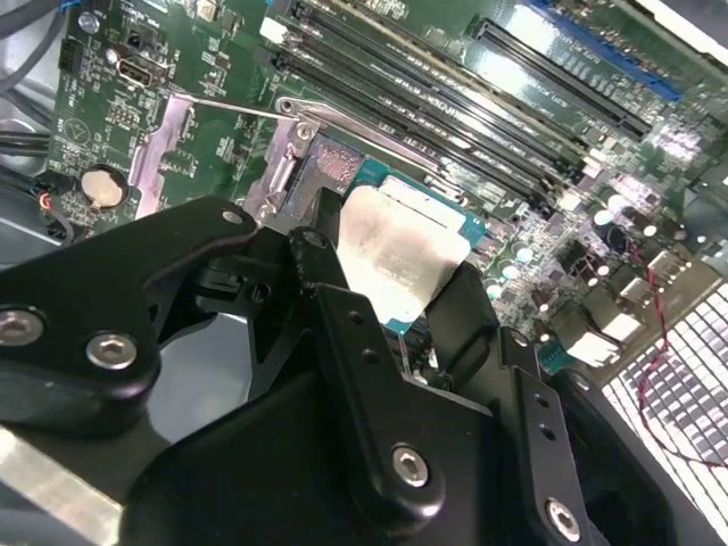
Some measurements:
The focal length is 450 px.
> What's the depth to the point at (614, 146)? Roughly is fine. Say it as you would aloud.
Eight inches
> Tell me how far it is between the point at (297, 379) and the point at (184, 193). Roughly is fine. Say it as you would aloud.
Seven inches
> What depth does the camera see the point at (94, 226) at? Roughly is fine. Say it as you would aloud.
Ten inches
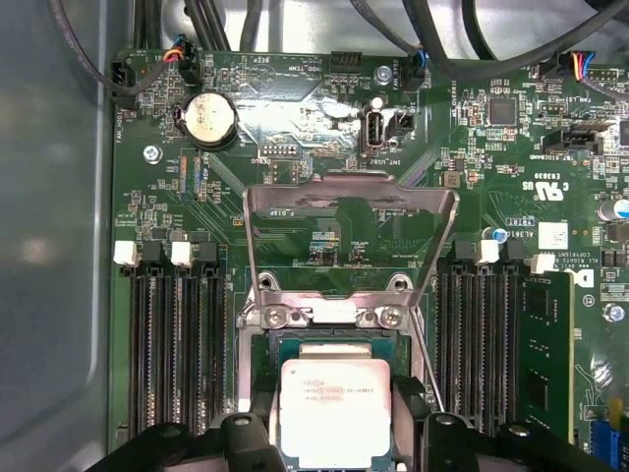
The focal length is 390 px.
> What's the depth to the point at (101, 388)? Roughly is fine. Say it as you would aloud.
Six inches
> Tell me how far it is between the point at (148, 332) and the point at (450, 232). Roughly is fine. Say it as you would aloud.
Five inches
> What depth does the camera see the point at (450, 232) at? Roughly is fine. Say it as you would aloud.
Seven inches
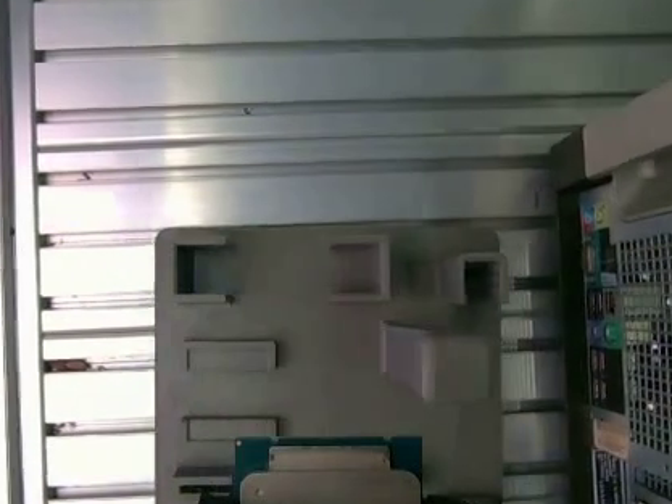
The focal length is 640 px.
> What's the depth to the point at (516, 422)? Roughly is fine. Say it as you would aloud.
Sixteen inches
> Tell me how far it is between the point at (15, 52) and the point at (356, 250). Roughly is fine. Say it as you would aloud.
Ten inches
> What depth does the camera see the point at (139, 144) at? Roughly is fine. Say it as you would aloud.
Sixteen inches
